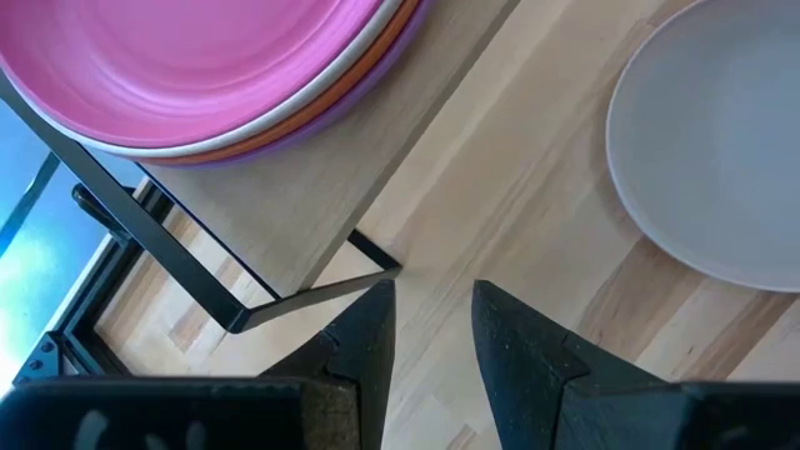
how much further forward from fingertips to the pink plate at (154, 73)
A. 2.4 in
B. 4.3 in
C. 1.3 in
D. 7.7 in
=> A
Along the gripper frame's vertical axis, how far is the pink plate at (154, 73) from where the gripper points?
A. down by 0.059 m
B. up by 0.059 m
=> B
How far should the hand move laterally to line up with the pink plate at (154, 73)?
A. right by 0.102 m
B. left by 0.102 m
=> B
